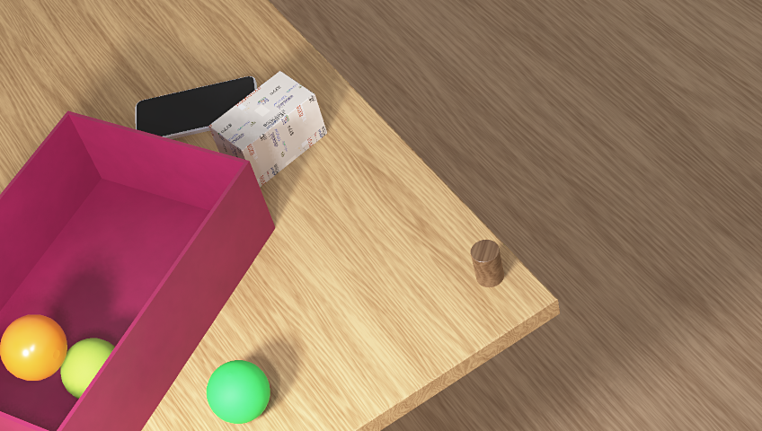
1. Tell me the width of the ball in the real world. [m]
0.06 meters
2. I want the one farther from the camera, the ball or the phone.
the phone
